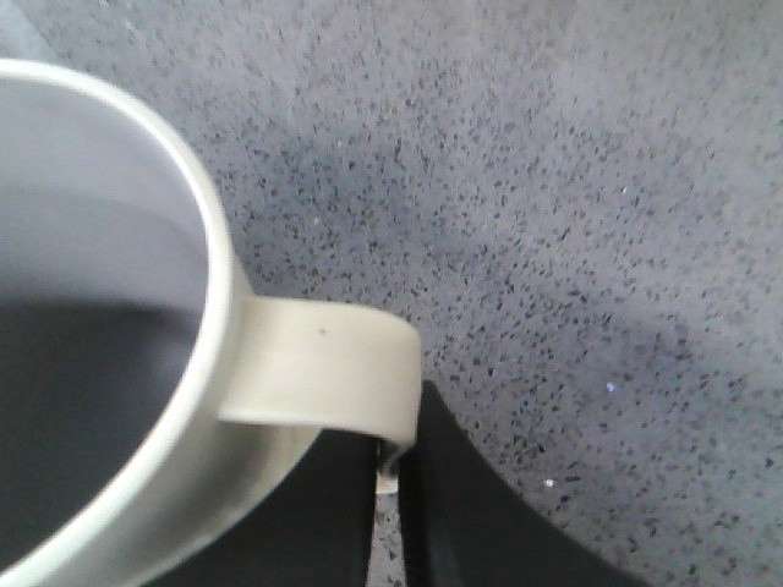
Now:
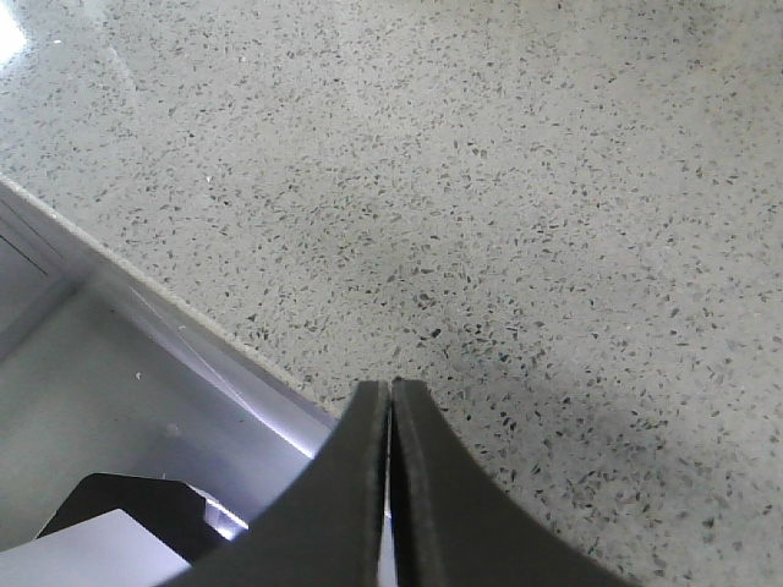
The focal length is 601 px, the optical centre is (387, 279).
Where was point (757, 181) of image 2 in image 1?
out of view
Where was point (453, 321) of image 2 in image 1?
out of view
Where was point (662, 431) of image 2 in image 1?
out of view
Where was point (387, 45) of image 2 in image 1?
out of view
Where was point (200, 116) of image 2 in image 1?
out of view
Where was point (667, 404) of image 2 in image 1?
out of view
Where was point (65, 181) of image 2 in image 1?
out of view
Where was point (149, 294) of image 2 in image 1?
out of view
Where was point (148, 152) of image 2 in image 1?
out of view
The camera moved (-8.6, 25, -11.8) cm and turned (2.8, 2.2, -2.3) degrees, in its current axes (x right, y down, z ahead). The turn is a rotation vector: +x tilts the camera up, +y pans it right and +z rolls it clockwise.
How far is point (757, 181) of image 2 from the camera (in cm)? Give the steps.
In image 1: out of view, so can't triangulate
Depth by eye ~ 22.9 cm
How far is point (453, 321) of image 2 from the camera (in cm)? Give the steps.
In image 1: out of view, so can't triangulate
Depth by eye ~ 20.9 cm
